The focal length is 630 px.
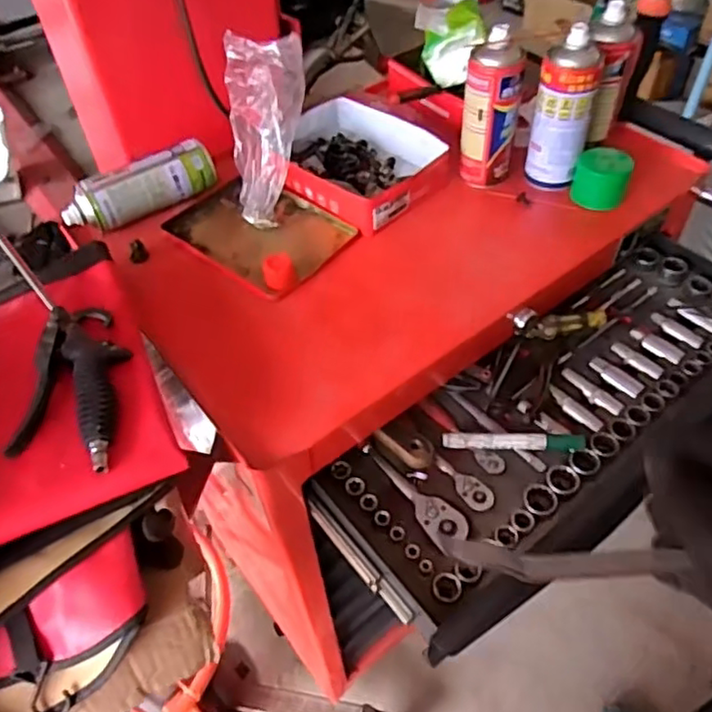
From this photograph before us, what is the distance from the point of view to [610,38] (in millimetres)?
719

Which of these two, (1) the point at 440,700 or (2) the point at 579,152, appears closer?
(2) the point at 579,152

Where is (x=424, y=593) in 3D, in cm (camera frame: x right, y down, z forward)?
(6.2, 21.5, 56.7)

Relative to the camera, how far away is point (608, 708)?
1.302 metres

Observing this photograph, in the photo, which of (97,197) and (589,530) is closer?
(589,530)

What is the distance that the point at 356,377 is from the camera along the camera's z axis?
608 mm

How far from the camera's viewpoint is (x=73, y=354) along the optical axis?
544 millimetres

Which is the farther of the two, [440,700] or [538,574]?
[440,700]

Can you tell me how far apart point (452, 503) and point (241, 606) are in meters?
1.002

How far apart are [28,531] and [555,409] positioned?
52.2cm

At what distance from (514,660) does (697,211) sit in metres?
1.478

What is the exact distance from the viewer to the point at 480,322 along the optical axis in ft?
2.181

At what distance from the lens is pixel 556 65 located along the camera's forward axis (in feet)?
2.299

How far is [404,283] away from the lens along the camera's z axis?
0.705 meters

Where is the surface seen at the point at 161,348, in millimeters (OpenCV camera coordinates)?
(-192, -8, 617)

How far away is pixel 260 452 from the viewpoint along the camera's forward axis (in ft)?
1.807

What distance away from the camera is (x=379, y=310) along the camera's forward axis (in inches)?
26.56

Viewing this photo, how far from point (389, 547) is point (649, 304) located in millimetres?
463

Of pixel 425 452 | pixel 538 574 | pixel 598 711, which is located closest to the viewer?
pixel 538 574

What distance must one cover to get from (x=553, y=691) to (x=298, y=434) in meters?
1.124

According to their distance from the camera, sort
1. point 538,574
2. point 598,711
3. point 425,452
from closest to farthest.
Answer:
1. point 538,574
2. point 425,452
3. point 598,711

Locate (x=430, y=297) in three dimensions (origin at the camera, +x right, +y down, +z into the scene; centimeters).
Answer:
(8.3, -6.5, 69.1)

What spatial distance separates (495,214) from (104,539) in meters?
0.574
